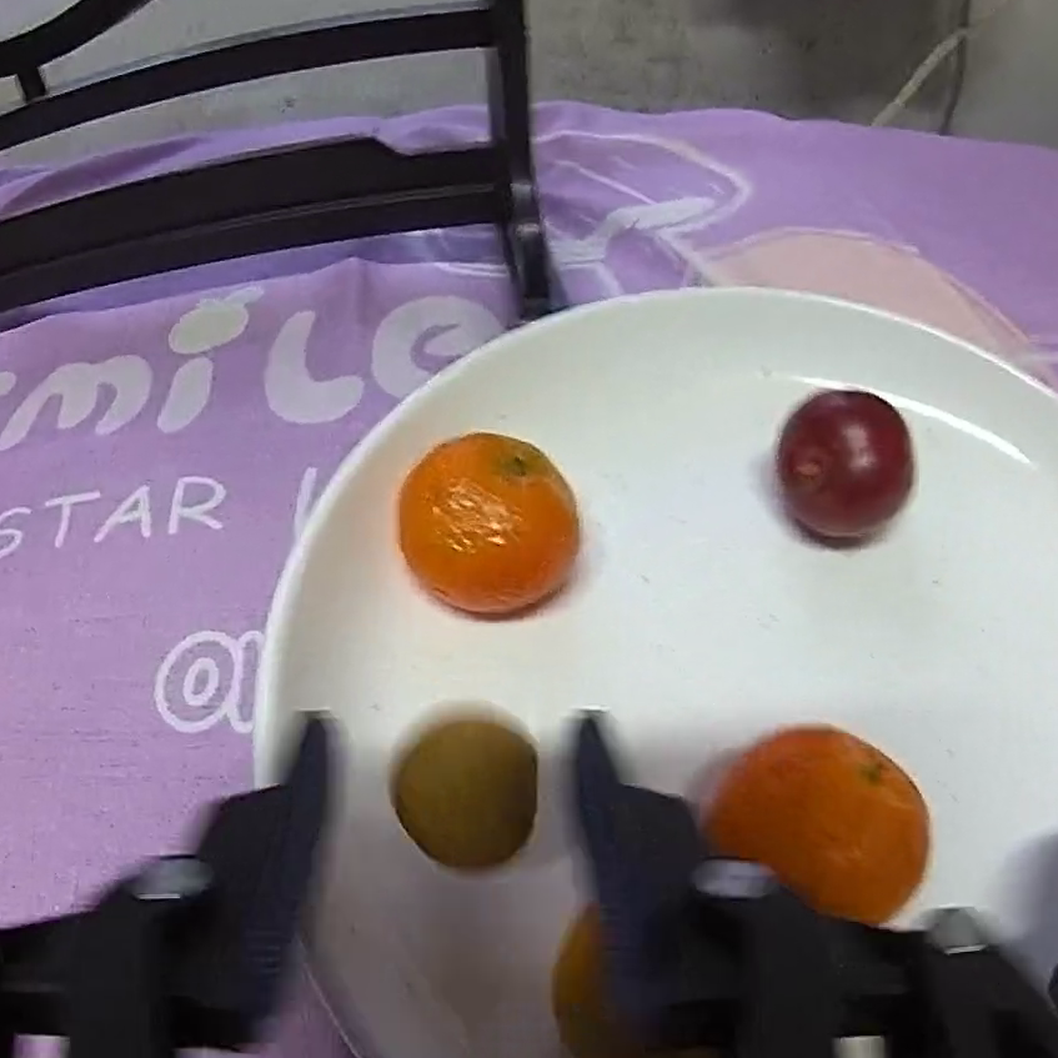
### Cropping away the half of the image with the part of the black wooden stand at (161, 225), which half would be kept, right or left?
right

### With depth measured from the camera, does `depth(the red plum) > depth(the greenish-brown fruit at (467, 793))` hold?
yes

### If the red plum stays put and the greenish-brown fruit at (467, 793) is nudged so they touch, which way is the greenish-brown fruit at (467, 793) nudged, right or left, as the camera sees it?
right

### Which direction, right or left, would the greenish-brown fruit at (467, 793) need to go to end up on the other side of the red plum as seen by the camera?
right

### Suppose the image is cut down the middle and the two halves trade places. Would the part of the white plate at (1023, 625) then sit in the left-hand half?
yes

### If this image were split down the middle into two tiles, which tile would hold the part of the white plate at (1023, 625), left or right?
right

